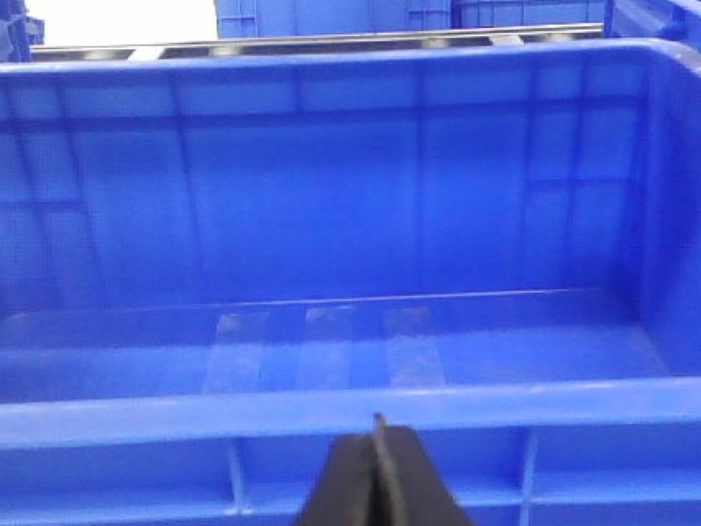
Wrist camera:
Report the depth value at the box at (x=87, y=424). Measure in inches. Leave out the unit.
6.8
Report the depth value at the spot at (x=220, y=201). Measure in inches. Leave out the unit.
18.5
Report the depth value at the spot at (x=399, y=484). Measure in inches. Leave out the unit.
3.7
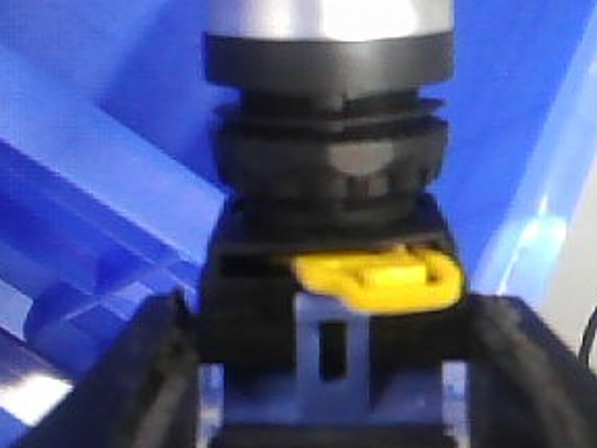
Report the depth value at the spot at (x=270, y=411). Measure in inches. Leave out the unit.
4.4
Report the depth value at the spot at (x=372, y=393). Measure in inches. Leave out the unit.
4.4
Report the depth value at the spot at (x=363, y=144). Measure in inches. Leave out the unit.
4.1
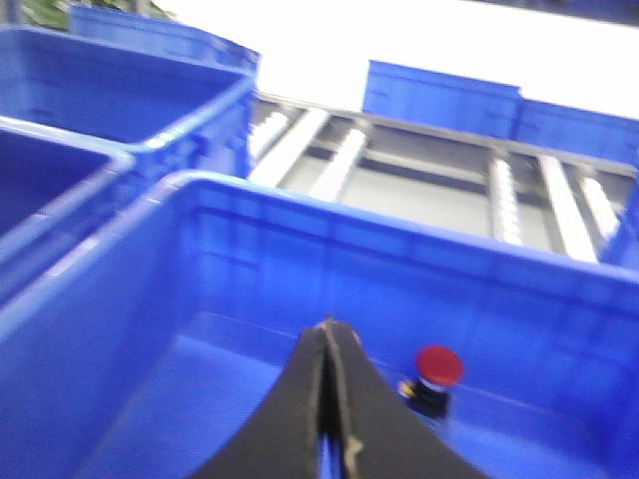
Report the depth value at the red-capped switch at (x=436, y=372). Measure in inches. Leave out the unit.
14.7
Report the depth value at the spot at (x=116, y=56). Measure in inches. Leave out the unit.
28.3
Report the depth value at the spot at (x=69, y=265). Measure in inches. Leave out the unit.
12.1
